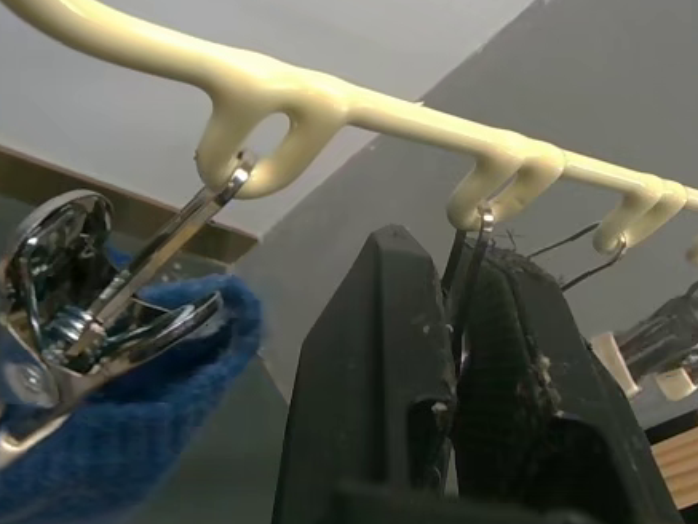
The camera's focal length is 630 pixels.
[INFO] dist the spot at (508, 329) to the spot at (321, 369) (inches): 0.9
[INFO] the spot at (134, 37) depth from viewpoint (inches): 3.0
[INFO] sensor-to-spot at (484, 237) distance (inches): 3.5
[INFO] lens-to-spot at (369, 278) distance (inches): 3.2
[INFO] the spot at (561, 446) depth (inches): 2.5
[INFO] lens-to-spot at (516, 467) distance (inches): 2.6
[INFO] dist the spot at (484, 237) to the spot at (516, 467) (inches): 1.3
